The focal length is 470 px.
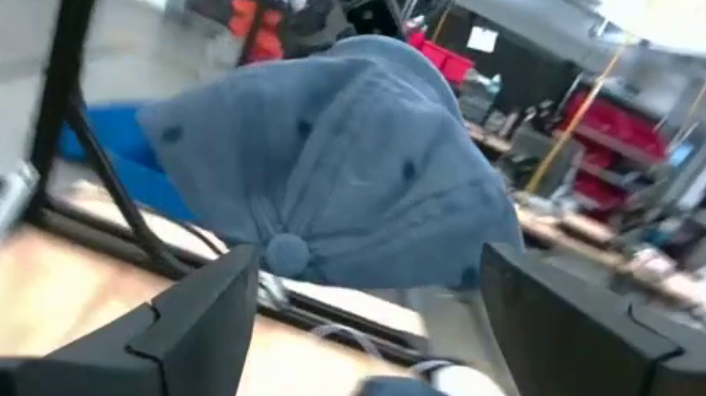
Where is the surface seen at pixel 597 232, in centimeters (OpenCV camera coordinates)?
(132.6, 18.7, 262.7)

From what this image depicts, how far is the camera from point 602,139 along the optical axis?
4370 mm

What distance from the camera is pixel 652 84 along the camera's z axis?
14.980ft

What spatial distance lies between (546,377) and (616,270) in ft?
9.287

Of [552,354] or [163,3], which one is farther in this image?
[163,3]

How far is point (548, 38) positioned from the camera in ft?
15.468

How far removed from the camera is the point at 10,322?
22.48 inches

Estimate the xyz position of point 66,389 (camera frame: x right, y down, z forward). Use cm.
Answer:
(-2.5, 1.7, 3.9)

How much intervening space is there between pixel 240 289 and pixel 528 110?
4995mm

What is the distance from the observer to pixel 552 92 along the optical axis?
15.499 ft

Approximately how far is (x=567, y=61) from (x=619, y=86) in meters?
0.534

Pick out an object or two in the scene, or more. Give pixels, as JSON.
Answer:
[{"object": "blue-grey cap", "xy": [334, 164]}]

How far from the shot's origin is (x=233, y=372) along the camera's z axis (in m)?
0.086

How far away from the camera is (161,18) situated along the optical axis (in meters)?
4.982

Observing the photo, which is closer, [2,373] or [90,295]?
[2,373]

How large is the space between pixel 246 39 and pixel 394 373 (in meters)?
2.229

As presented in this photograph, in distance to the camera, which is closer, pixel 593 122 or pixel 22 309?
pixel 22 309

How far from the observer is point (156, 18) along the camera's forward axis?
499.2 cm
